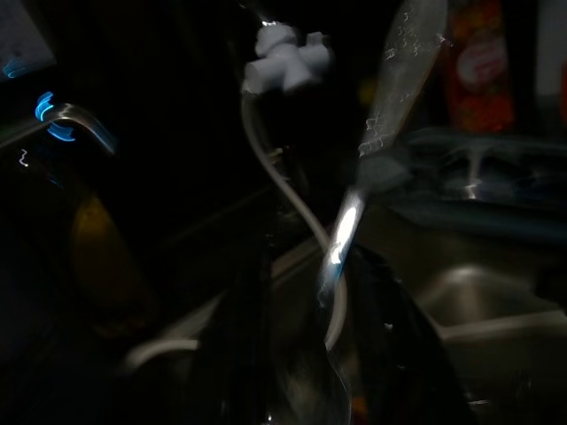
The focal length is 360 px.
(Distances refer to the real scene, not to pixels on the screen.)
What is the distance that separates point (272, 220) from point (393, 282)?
1.615 ft

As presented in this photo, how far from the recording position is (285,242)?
52.8cm

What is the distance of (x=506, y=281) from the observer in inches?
22.22

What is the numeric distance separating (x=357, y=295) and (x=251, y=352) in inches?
1.16

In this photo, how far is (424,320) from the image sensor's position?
0.257 feet

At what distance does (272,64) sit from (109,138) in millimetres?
164

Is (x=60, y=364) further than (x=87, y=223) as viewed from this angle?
No

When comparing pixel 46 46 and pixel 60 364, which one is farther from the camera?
pixel 46 46

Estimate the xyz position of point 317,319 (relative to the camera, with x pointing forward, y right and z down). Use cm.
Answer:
(9.4, 0.9, 2.8)

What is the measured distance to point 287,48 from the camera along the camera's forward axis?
1.098ft

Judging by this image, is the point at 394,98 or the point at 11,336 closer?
the point at 394,98

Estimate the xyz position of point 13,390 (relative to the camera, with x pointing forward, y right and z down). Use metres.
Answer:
(0.251, -0.195, 0.128)

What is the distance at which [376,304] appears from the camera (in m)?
0.079

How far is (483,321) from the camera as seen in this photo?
529mm

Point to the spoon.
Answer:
(391, 96)

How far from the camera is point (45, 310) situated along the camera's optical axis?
28.6 cm

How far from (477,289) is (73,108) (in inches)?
23.92

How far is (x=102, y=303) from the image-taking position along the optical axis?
439 mm
